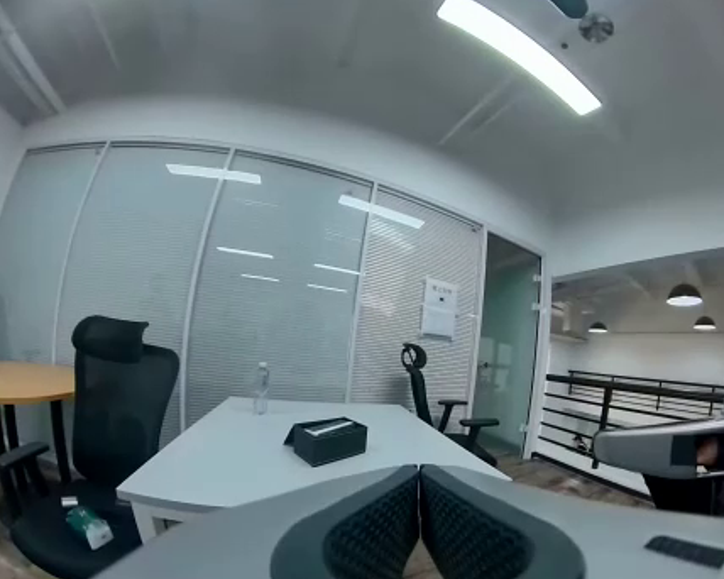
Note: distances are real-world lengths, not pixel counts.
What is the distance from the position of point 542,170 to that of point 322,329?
10.873ft

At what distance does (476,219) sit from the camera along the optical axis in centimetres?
228.2

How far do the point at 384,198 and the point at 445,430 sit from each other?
1.989 m

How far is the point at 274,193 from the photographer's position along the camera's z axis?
1.872 meters

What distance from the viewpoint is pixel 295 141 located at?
6.572ft

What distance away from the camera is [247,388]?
156.4cm

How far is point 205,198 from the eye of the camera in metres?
1.739

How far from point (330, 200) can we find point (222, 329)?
1177mm

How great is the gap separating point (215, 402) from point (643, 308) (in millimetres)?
6037

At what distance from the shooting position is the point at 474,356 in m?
2.006

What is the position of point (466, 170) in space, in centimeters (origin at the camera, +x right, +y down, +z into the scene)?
(99.0, -124.5, 240.1)

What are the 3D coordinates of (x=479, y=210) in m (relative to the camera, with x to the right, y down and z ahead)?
(1.116, -0.815, 2.345)

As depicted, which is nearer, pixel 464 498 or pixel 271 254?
pixel 464 498

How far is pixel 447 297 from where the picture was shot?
6.744 ft

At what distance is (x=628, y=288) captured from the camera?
125.33 inches

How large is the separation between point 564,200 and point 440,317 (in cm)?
238.2

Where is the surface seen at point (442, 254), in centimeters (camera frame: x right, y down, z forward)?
(67.4, -31.3, 212.9)

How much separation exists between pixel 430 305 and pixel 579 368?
177.01 inches

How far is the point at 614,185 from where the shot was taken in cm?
192.3

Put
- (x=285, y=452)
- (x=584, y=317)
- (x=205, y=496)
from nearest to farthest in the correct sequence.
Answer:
1. (x=205, y=496)
2. (x=285, y=452)
3. (x=584, y=317)

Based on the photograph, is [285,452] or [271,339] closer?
[285,452]

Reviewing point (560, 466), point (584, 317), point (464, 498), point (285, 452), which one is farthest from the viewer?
point (584, 317)

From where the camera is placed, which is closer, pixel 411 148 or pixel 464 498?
pixel 464 498
